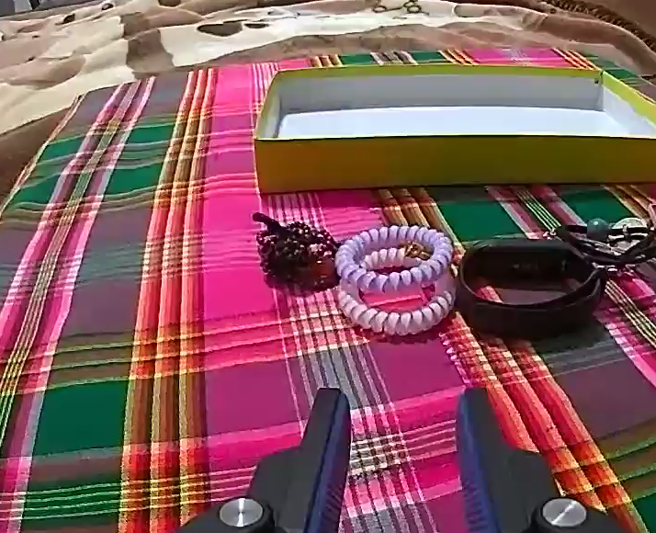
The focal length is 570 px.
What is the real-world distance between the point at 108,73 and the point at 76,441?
0.733 meters

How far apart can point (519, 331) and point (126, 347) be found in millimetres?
163

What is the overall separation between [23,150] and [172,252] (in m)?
0.418

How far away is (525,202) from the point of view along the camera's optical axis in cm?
31.2

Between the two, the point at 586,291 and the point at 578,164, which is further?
the point at 578,164

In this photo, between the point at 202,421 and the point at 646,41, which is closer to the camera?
the point at 202,421

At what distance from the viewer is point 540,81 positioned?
1.419 ft

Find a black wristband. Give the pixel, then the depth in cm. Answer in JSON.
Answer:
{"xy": [530, 287], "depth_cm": 24.7}

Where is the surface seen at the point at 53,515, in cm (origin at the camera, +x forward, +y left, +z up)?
(16.0, 9.4, -8.2)

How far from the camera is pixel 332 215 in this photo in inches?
12.07

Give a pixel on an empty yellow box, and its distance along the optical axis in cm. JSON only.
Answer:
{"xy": [470, 158], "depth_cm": 31.8}

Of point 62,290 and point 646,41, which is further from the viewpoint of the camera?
point 646,41

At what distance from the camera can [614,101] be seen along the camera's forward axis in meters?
0.413

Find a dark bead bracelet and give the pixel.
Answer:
[293,247]

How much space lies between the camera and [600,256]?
0.230m

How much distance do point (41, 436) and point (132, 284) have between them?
0.094 meters

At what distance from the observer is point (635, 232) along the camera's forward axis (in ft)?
0.853

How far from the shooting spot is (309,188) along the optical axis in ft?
1.086

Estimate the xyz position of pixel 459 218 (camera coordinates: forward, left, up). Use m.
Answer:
(0.300, -0.071, 0.026)

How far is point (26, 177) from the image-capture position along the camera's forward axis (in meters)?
0.383
